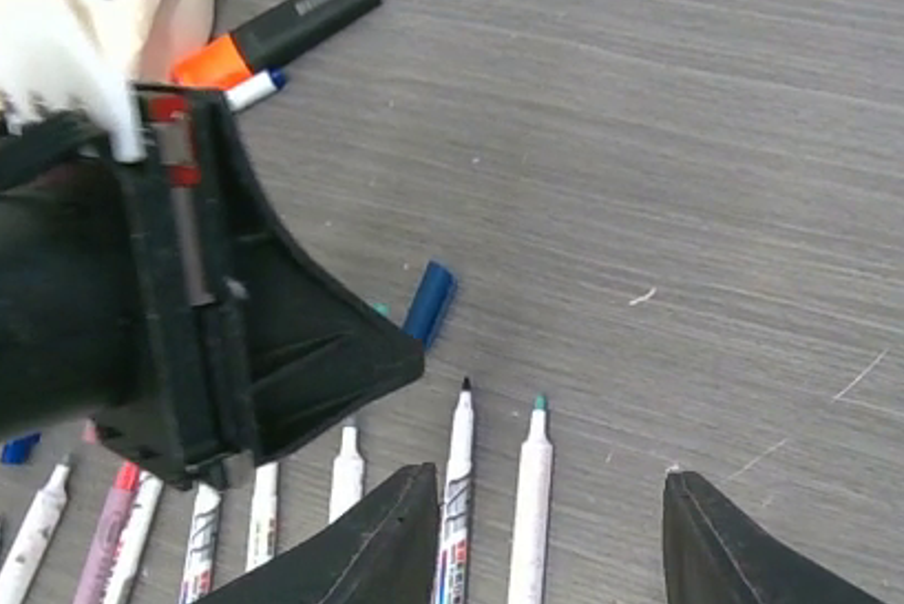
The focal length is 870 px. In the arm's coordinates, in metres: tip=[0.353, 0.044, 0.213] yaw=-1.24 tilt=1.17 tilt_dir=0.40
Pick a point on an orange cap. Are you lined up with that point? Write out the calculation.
Orange cap: pixel (215, 69)
Spot straight below the gripper: (637, 576)
Error right in the picture ≈ -0.195 m
Error up in the picture ≈ 0.237 m
Picture right, in the arm's axes = (cos(yaw), sin(yaw)) = (cos(-1.24), sin(-1.24)) = (0.325, -0.946)
Picture up, in the arm's axes = (-sin(yaw), cos(yaw)) = (0.946, 0.325)
Move = error right × picture right + error up × picture up = -0.195 × (0.325, -0.946) + 0.237 × (0.946, 0.325) = (0.161, 0.261) m
Goal = tip + move = (0.353, 0.044) + (0.161, 0.261) = (0.514, 0.305) m
Length of the move = √(0.161² + 0.261²) = 0.307 m
Lined up (within 0.02 m)? 0.307 ≥ 0.02, so no
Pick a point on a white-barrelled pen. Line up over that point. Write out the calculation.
White-barrelled pen: pixel (535, 456)
Spot straight below the gripper: (637, 576)
Error right in the picture ≈ -0.039 m
Error up in the picture ≈ 0.046 m
Picture right, in the arm's axes = (cos(yaw), sin(yaw)) = (cos(-1.24), sin(-1.24)) = (0.325, -0.946)
Picture up, in the arm's axes = (-sin(yaw), cos(yaw)) = (0.946, 0.325)
Move = error right × picture right + error up × picture up = -0.039 × (0.325, -0.946) + 0.046 × (0.946, 0.325) = (0.031, 0.052) m
Goal = tip + move = (0.353, 0.044) + (0.031, 0.052) = (0.384, 0.096) m
Length of the move = √(0.031² + 0.052²) = 0.061 m
Already lined up (within 0.02 m)? 0.061 ≥ 0.02, so no
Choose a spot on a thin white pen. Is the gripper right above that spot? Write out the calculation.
Thin white pen: pixel (34, 534)
Spot straight below the gripper: (637, 576)
Error right in the picture ≈ -0.266 m
Error up in the picture ≈ 0.019 m
Picture right, in the arm's axes = (cos(yaw), sin(yaw)) = (cos(-1.24), sin(-1.24)) = (0.325, -0.946)
Picture up, in the arm's axes = (-sin(yaw), cos(yaw)) = (0.946, 0.325)
Move = error right × picture right + error up × picture up = -0.266 × (0.325, -0.946) + 0.019 × (0.946, 0.325) = (-0.068, 0.258) m
Goal = tip + move = (0.353, 0.044) + (-0.068, 0.258) = (0.285, 0.302) m
Length of the move = √((-0.068)² + 0.258²) = 0.267 m
Lined up (within 0.02 m)? 0.267 ≥ 0.02, so no
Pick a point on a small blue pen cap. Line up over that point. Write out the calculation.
Small blue pen cap: pixel (436, 286)
Spot straight below the gripper: (637, 576)
Error right in the picture ≈ -0.081 m
Error up in the picture ≈ 0.121 m
Picture right, in the arm's axes = (cos(yaw), sin(yaw)) = (cos(-1.24), sin(-1.24)) = (0.325, -0.946)
Picture up, in the arm's axes = (-sin(yaw), cos(yaw)) = (0.946, 0.325)
Move = error right × picture right + error up × picture up = -0.081 × (0.325, -0.946) + 0.121 × (0.946, 0.325) = (0.088, 0.116) m
Goal = tip + move = (0.353, 0.044) + (0.088, 0.116) = (0.441, 0.160) m
Length of the move = √(0.088² + 0.116²) = 0.146 m
Already lined up (within 0.02 m)? 0.146 ≥ 0.02, so no
